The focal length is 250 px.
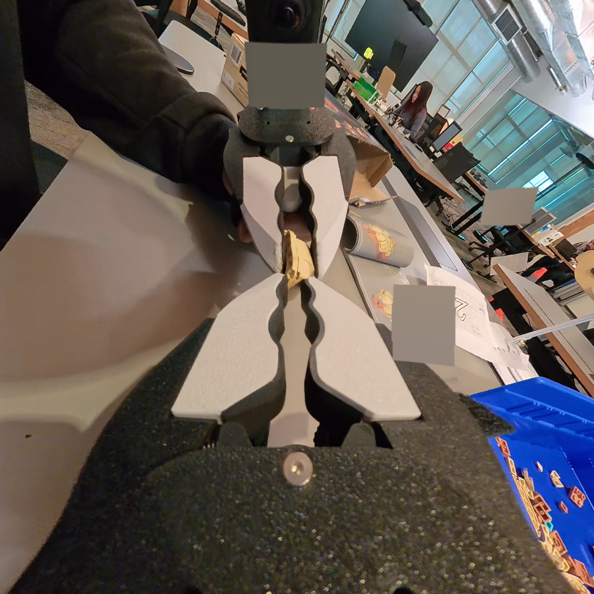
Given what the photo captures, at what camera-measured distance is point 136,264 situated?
0.622 ft

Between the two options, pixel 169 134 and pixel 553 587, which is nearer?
pixel 553 587

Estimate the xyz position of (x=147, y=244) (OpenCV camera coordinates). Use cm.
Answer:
(-12.3, -4.3, 20.5)

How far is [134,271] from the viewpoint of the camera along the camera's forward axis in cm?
18.6

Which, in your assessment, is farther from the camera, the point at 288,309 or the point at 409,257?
the point at 409,257

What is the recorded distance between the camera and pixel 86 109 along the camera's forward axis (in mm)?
233

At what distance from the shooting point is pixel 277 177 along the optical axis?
172 mm

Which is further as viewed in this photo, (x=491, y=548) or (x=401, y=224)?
(x=401, y=224)

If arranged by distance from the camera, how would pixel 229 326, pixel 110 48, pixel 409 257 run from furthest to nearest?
pixel 409 257
pixel 110 48
pixel 229 326

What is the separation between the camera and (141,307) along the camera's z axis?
0.174 metres

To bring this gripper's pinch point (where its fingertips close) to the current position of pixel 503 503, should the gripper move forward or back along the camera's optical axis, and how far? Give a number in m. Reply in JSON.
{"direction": "back", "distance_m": 0.095}

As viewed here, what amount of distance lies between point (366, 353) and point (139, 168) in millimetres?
280

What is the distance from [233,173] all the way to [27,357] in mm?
157

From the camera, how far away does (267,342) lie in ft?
0.277

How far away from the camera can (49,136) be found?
4.030 ft

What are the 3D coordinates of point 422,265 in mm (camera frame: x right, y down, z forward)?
(250, -62, 497)

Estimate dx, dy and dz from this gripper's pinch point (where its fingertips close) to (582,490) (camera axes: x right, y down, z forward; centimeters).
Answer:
(37.2, 26.1, 18.1)

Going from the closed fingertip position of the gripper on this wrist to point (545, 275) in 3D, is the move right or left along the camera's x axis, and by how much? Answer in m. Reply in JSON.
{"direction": "right", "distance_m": 4.718}

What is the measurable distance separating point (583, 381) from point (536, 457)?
1328mm

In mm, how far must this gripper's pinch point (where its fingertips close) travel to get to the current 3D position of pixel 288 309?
104

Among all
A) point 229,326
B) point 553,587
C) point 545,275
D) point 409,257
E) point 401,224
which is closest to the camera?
point 553,587

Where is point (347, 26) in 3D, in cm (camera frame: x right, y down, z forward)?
(91.4, -492.4, 453.0)

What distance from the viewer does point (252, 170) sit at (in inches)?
6.81

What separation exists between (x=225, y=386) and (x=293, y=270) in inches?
3.27

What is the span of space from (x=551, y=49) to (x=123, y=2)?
7.082 meters

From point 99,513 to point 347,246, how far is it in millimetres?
367

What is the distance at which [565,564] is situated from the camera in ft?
0.763
